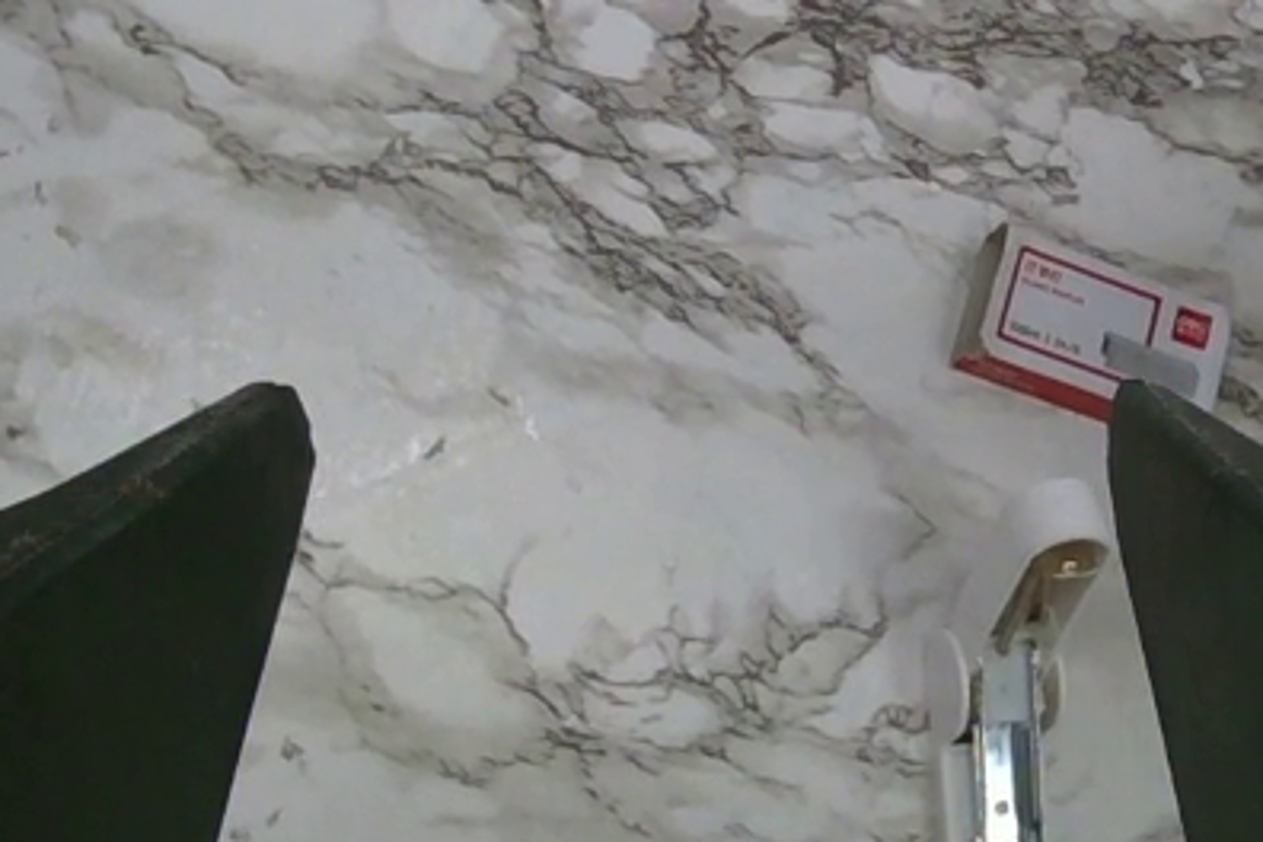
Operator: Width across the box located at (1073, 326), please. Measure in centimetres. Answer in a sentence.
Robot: To fit around the box located at (1073, 326), the fingers should spread 4.0 centimetres.
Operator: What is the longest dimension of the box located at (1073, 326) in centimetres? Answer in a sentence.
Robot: Measured end to end, the box located at (1073, 326) is approximately 7.2 centimetres.
